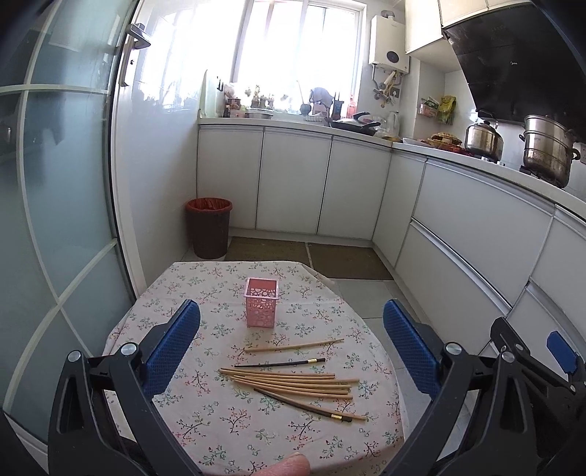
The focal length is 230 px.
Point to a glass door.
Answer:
(55, 183)

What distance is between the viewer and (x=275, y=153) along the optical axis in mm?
1257

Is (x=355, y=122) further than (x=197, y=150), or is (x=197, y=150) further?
(x=355, y=122)

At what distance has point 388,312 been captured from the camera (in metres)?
0.11

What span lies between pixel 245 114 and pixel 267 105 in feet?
0.80

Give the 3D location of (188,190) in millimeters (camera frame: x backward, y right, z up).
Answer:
(-1191, -603, 278)

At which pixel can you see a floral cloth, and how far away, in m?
(205,421), 0.280 m

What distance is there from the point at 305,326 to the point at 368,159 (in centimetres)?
112.5

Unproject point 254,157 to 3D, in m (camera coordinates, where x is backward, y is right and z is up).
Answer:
(-1.263, -0.228, 0.478)

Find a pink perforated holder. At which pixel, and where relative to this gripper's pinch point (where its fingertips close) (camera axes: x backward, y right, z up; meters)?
[261,301], offset (-0.359, -0.071, -0.105)

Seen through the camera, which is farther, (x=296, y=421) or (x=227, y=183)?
(x=227, y=183)

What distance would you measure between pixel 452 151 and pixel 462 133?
0.33 m

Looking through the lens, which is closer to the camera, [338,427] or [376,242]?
[338,427]

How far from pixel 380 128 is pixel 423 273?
45.12 inches

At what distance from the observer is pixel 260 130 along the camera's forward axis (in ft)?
3.90

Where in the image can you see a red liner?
(210, 204)

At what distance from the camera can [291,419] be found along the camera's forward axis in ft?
1.03

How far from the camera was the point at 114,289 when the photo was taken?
1.473ft

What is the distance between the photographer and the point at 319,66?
1.53 metres

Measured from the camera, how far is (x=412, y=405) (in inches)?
20.96

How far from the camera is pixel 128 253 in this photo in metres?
0.49
